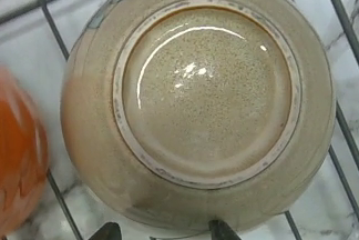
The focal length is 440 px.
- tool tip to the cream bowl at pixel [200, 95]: 0.05 m
